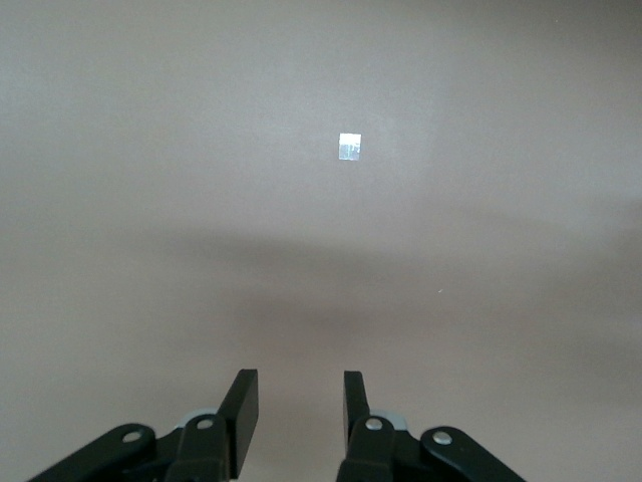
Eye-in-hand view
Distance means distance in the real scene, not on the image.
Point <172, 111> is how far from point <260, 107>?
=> 101 millimeters
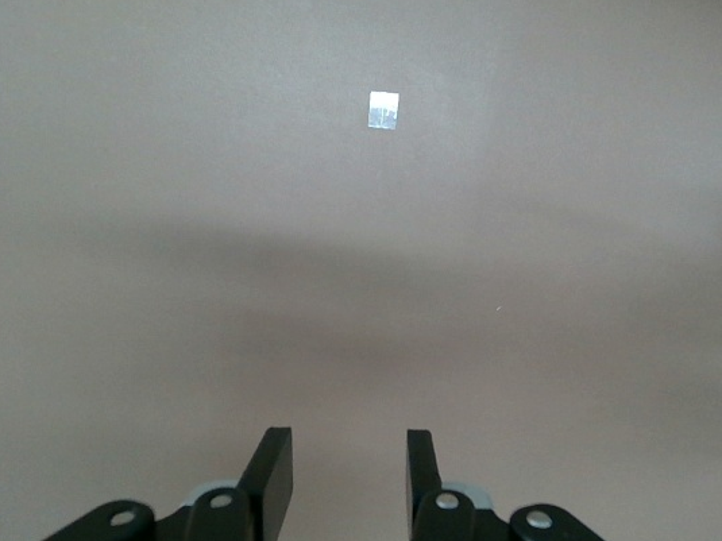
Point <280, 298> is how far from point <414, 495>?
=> 361 millimeters
